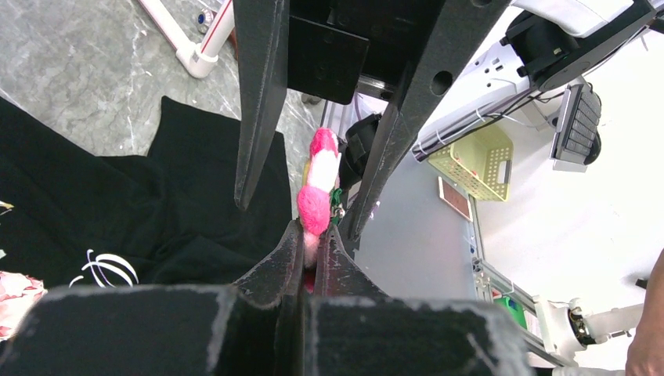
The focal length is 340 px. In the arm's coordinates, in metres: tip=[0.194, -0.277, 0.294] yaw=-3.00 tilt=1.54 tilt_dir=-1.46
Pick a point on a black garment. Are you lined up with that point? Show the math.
Black garment: pixel (144, 209)
Spot straight below the gripper: (147, 340)
Offset right in the image ≈ -0.046 m
Offset up in the image ≈ 0.126 m
Image right, in the arm's axes = (cos(yaw), sin(yaw)) = (cos(-3.00), sin(-3.00)) = (-0.990, -0.141)
Image up, in the arm's axes = (-sin(yaw), cos(yaw)) = (0.141, -0.990)
Move = offset right × image right + offset up × image up = -0.046 × (-0.990, -0.141) + 0.126 × (0.141, -0.990) = (0.063, -0.118) m
New position = tip + move = (0.194, -0.277) + (0.063, -0.118) = (0.257, -0.395) m
Length of the move = √(0.063² + (-0.118)²) = 0.134 m
Lined up (within 0.02 m)? 0.134 ≥ 0.02, so no
